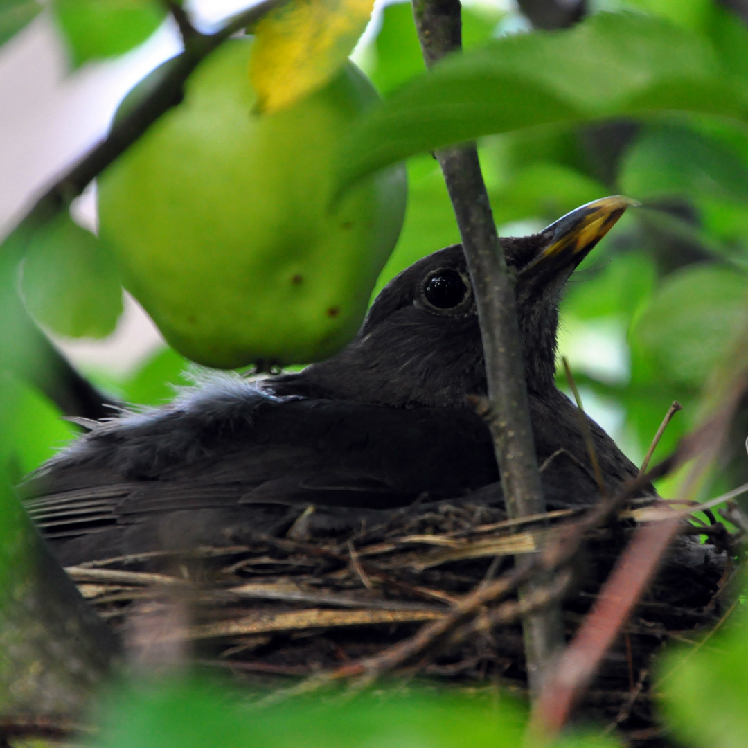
the green apple at x=249, y=219 width across:
2.7 inches
lens-to-green apple at x=249, y=219 distance:
13.8 inches
